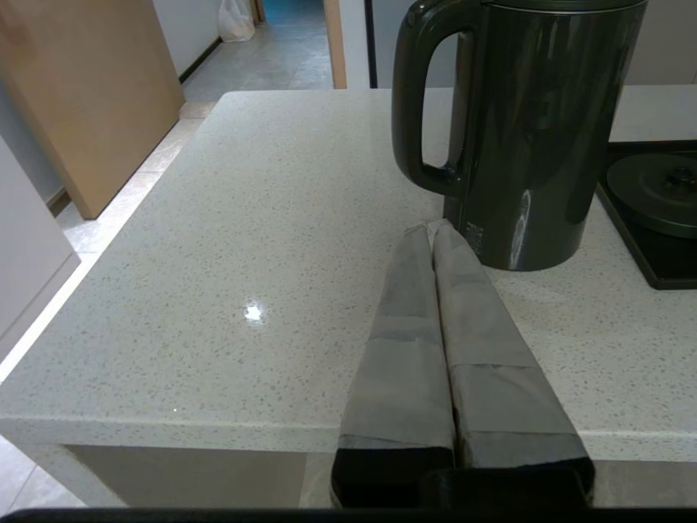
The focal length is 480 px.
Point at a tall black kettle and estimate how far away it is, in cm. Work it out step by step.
Pixel: (539, 131)
Edge pixels: (393, 86), (607, 143)
Size in the image = √((607 - 393)² + (143 - 86)²) = 221 px
True size ≈ 17.6 cm
Distance = focal length × true size / size in the image = 480 × 17.6 / 221 = 38.2 cm
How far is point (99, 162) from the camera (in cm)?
228.3
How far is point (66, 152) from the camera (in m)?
2.051
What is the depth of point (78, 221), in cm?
226.4
